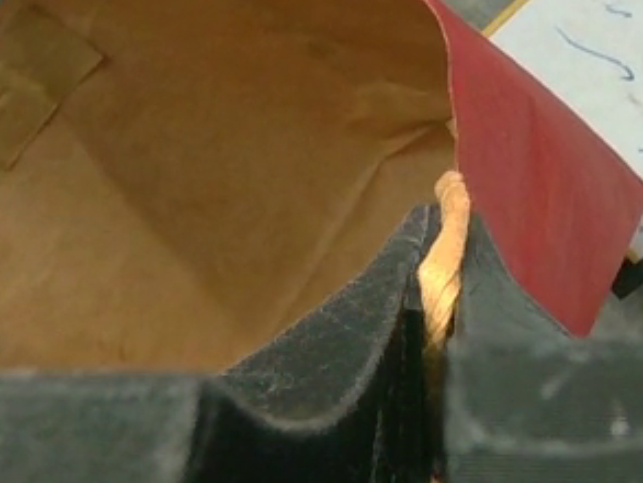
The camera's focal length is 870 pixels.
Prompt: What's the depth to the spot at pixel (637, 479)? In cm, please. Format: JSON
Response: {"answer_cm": 3.1}

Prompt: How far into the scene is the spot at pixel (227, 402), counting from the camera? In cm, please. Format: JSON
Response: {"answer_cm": 3.9}

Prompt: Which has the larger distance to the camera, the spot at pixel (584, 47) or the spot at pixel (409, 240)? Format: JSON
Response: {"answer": "spot at pixel (584, 47)"}

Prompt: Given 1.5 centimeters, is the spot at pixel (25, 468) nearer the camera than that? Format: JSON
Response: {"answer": false}

